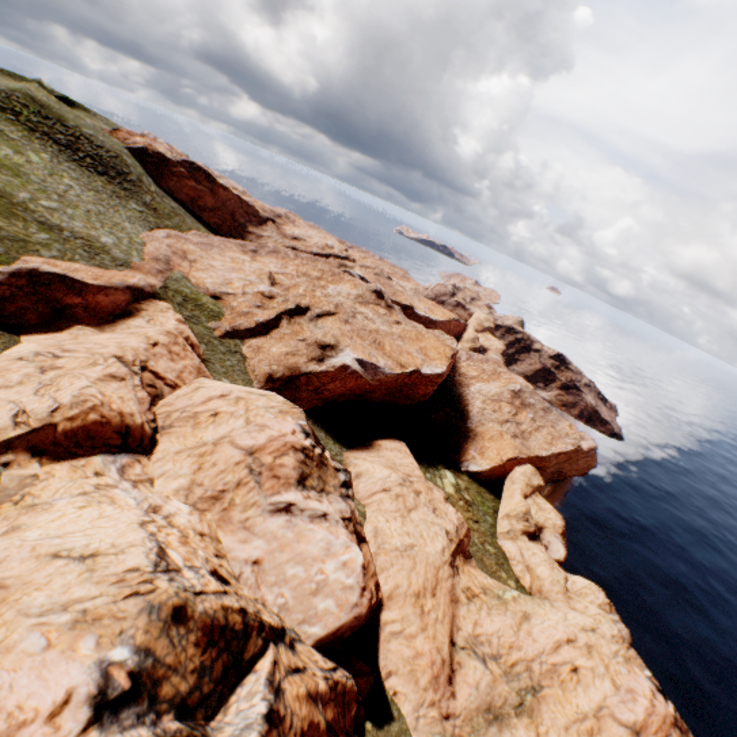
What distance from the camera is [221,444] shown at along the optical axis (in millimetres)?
24203

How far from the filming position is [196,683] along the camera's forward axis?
11.7 metres

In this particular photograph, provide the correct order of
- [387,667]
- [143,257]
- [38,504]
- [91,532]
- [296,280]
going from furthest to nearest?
[296,280] > [143,257] > [387,667] > [38,504] > [91,532]

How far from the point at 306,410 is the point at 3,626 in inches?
1179

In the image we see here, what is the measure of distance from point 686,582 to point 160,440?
62.3m

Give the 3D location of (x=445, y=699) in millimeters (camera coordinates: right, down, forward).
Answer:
(4080, 17359, 21928)

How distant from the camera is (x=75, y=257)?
119 ft

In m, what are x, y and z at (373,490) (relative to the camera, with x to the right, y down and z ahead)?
(0.48, 9.48, 33.21)

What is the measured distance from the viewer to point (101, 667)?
403 inches

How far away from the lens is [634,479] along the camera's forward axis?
7325cm

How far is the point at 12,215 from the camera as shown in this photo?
1391 inches

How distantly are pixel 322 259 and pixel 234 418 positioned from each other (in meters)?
52.1

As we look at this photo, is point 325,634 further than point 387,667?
No

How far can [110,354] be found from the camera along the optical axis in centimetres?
2605

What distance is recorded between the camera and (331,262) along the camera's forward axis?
77.6 metres

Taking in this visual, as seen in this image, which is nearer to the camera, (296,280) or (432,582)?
(432,582)

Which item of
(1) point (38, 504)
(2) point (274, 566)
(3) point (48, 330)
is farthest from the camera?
(3) point (48, 330)

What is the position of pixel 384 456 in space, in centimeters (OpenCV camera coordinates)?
(155, 804, 3898)

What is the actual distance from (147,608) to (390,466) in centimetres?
2662

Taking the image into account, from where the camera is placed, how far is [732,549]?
64349 mm

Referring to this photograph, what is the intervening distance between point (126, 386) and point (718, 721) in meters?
53.6

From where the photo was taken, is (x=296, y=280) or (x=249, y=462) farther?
(x=296, y=280)

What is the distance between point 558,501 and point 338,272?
4828cm
